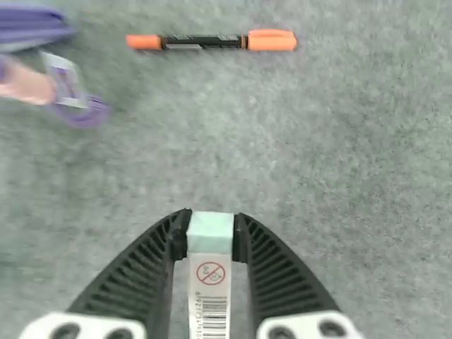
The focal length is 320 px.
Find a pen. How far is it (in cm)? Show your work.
Pixel: (259, 39)
Endpoints: (126, 40), (296, 40)
Size in the image = 296 − 126 = 170 px
Real size ≈ 14.1 cm
Distance from the camera = focal length × real size ÷ size in the image = 320 × 14.1 ÷ 170 = 26.5 cm
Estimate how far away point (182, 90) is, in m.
0.274
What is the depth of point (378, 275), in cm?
29.0
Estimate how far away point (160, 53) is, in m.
0.272
